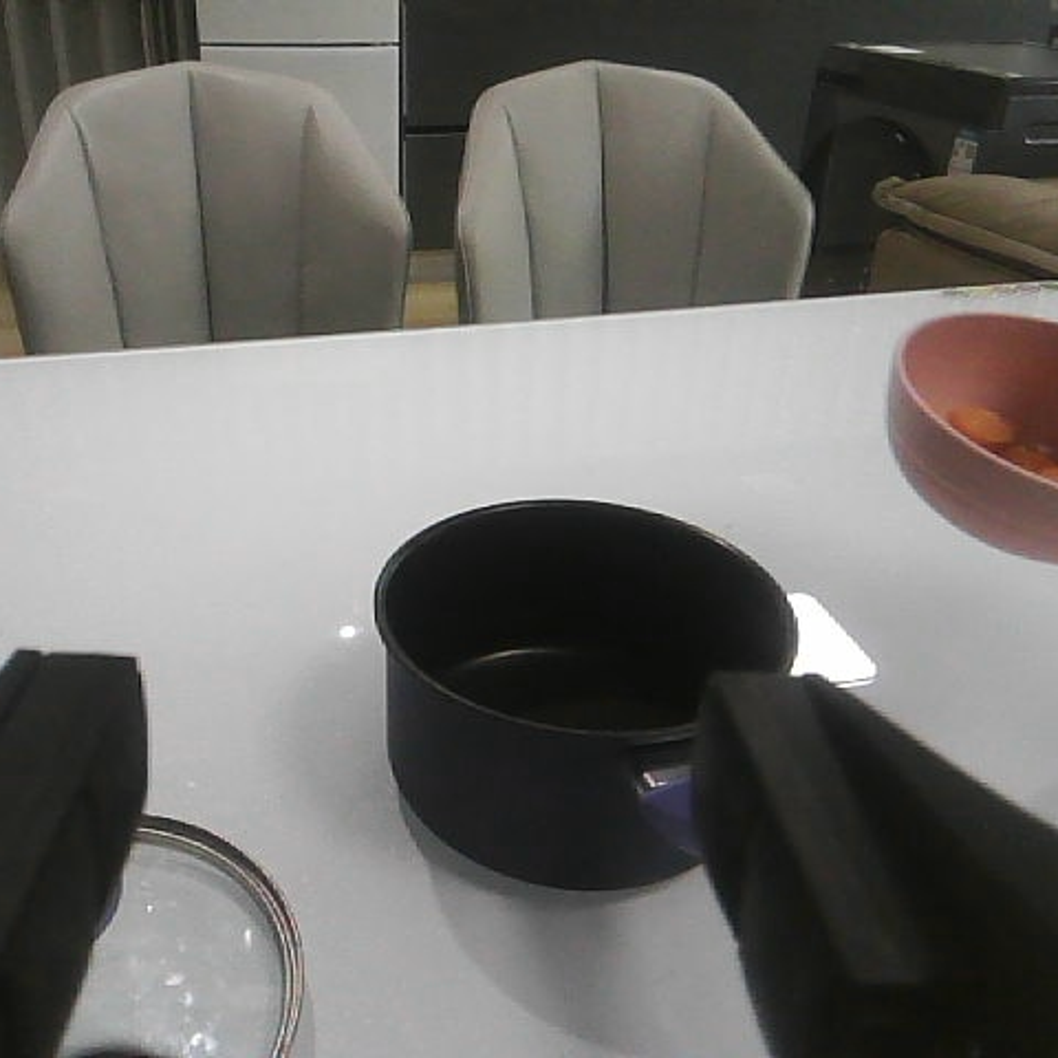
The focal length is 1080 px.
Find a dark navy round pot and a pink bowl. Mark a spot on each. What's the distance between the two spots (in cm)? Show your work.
Dark navy round pot: at (558, 633), depth ≈ 54.6 cm
Pink bowl: at (1012, 364), depth ≈ 47.6 cm
Offset in the image plane ≈ 22.8 cm
Depth offset = 54.6 − 47.6 = 7.0 cm
Distance = √(offset in the image plane² + depth offset²) = √(22.8² + 7.0²) = 23.9 cm
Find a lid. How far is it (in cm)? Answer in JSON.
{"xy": [195, 975], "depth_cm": 39.1}
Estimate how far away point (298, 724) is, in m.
0.511
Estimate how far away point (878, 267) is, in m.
1.916
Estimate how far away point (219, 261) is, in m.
1.405
